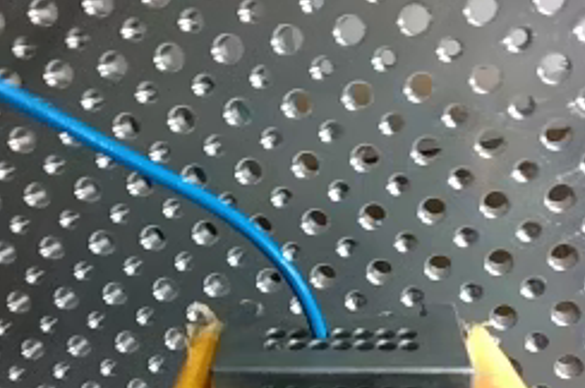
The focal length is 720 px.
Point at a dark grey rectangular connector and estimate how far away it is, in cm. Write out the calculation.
Location: (380, 374)
Opposite edges: (214, 370), (468, 365)
Size in pixels = √((468 - 214)² + (370 - 365)²) = 254 px
True size ≈ 4.3 cm
Depth = focal length × true size / size in pixels = 720 × 4.3 / 254 = 12.2 cm
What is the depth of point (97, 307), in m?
0.27
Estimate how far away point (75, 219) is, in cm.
26.5
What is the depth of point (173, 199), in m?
0.25
